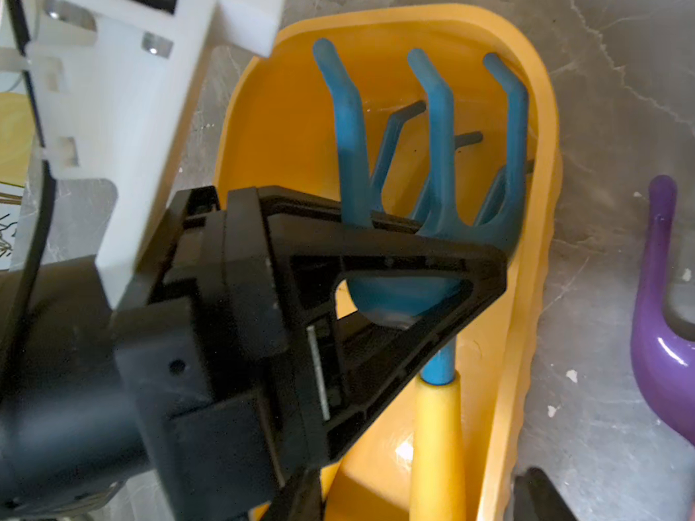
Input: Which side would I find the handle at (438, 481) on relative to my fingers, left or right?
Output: right
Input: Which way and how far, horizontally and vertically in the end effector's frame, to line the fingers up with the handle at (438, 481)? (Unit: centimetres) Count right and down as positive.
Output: (1.0, 6.9)
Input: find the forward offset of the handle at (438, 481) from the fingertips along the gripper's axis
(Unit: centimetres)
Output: 5.4
